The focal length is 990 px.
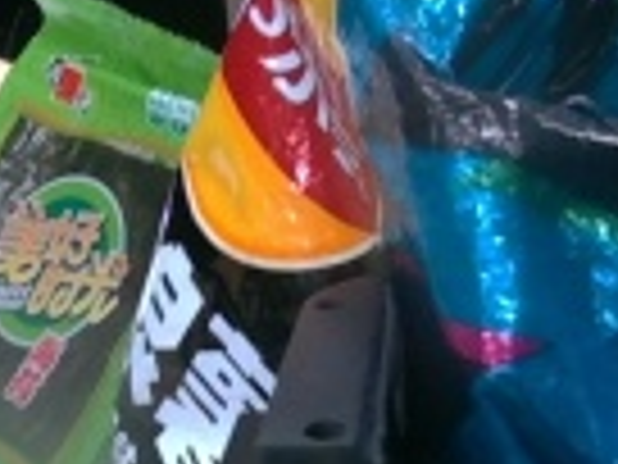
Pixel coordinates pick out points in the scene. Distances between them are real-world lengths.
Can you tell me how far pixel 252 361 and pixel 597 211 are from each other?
0.05 metres

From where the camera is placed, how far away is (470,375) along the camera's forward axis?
0.281 ft

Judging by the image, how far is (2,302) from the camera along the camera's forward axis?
0.29 metres

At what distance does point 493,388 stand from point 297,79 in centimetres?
5.4

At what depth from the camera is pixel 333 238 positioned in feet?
0.38

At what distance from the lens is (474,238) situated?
8.6 centimetres

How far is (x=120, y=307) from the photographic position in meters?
0.27

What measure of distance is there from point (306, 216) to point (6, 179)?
8.32 inches

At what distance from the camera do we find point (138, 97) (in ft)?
0.95

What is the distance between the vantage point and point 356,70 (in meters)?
0.10

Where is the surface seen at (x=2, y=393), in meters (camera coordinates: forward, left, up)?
(0.278, 0.082, -0.044)

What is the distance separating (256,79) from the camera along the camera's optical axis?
131 millimetres

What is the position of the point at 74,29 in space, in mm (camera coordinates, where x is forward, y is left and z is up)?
(313, 69, 60)

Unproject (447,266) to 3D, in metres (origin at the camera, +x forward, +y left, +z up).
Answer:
(0.087, -0.013, -0.003)

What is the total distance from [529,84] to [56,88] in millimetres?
228

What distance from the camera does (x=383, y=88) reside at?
0.10 meters
